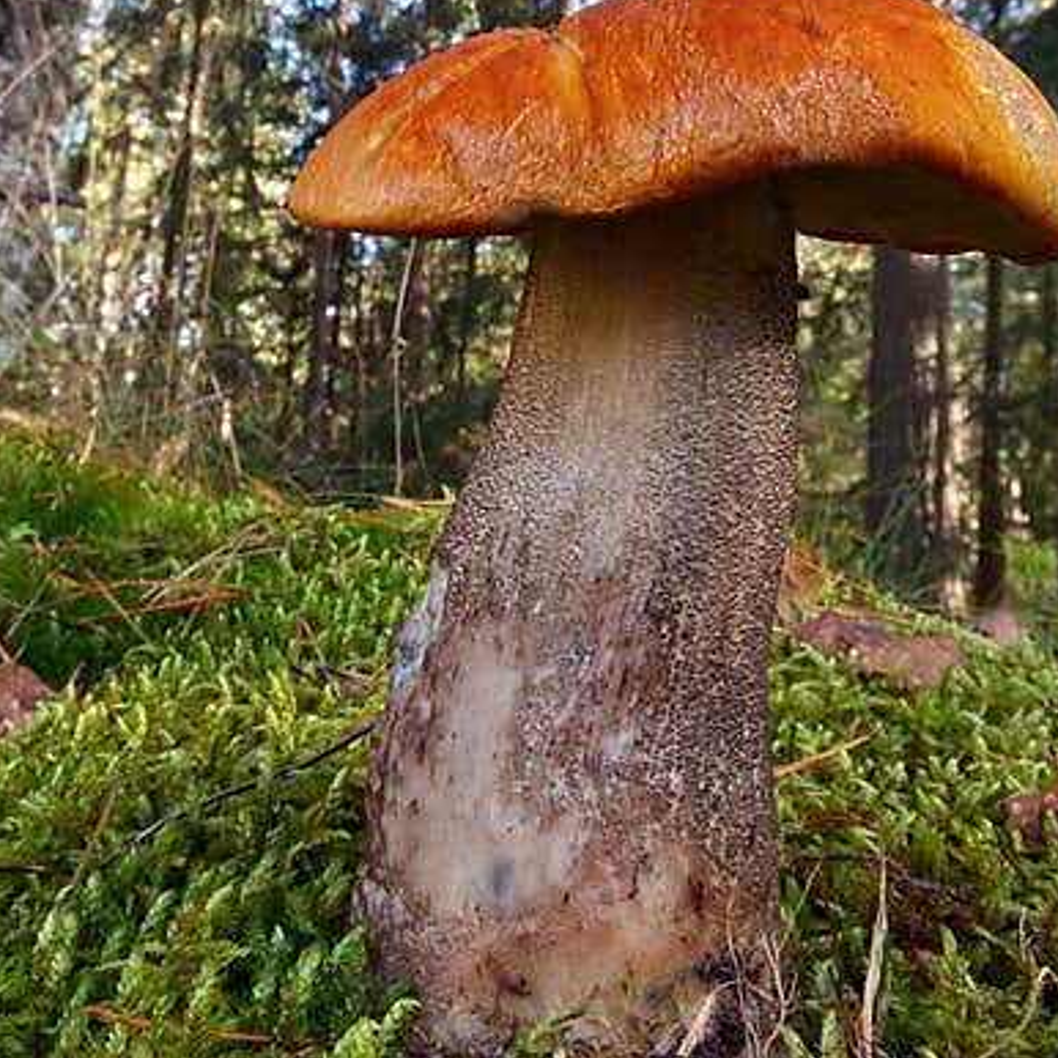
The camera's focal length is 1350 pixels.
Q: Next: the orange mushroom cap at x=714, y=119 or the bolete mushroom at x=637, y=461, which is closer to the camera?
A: The orange mushroom cap.
